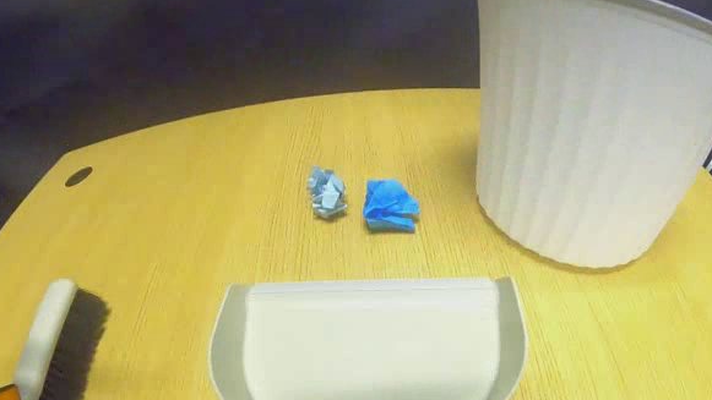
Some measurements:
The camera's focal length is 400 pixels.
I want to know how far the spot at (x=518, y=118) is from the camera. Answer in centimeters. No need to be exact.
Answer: Roughly 25 centimeters
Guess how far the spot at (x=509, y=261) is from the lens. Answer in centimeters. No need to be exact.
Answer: Roughly 31 centimeters
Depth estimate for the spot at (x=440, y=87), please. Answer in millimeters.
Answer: Roughly 618 millimeters
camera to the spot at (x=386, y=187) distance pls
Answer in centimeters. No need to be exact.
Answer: Roughly 36 centimeters
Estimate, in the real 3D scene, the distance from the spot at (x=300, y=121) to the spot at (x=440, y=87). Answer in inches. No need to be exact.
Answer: Roughly 9 inches
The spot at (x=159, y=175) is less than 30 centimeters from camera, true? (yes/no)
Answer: No
